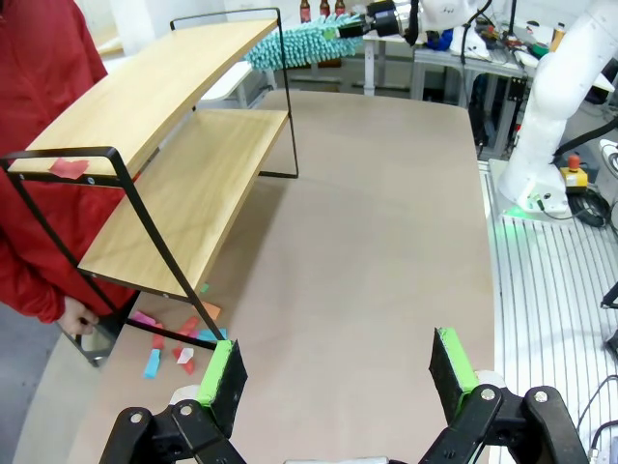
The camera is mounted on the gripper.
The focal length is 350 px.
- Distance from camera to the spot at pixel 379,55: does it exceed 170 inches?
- No.
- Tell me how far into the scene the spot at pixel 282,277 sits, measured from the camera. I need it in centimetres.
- Roughly 57.9 centimetres from the viewpoint.
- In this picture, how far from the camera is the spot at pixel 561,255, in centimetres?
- Roughly 72.8 centimetres from the viewpoint.
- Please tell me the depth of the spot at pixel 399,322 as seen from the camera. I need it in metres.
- Around 0.512 metres.
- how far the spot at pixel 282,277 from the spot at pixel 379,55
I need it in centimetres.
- approx 285.0 centimetres
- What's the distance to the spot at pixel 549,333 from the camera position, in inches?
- 23.8 inches.
